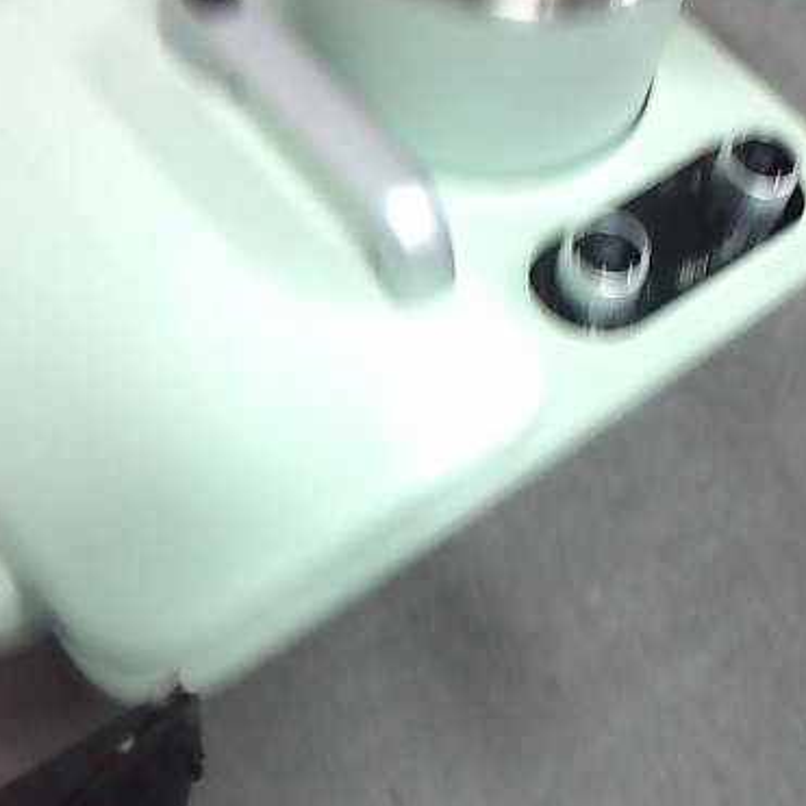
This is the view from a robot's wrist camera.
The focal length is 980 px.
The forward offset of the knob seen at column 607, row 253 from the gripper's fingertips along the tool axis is 26.0 cm.
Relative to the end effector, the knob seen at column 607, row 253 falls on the right.
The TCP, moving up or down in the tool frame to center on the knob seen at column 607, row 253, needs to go 2.2 cm up.
